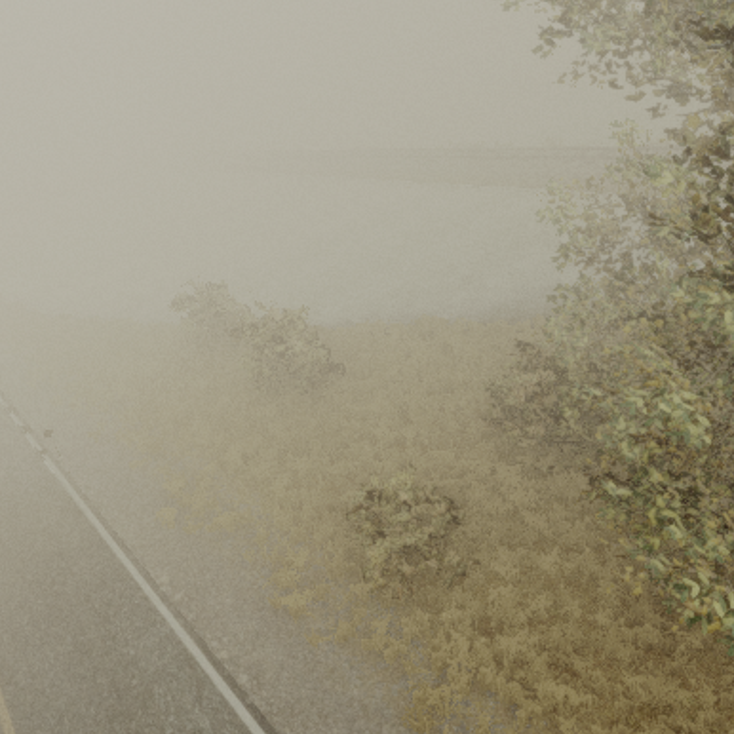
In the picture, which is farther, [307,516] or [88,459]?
[88,459]

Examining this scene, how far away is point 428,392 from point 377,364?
7.65 feet

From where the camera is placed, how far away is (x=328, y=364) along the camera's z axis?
2010 centimetres

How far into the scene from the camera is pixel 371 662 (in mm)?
12342

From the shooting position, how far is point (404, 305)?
25936 millimetres

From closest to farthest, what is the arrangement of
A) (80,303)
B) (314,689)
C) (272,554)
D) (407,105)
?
(314,689), (272,554), (80,303), (407,105)

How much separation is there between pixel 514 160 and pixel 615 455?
30609 millimetres

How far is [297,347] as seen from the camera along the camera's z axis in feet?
63.2

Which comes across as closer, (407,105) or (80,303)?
(80,303)

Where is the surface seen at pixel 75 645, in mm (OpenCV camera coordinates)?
(-6610, 6242, 13427)

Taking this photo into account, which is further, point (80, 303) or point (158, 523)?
point (80, 303)

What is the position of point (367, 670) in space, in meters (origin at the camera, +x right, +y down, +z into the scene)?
(-0.06, 5.79, 12.22)

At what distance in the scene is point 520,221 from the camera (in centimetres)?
3152

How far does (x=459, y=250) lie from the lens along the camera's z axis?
3004 centimetres

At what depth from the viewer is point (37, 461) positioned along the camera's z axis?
20.2 meters

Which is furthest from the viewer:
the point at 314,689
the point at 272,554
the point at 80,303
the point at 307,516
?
the point at 80,303

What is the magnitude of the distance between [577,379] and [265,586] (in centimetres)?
848

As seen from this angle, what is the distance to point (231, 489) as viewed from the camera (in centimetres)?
1747

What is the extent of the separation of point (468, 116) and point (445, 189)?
23132 millimetres
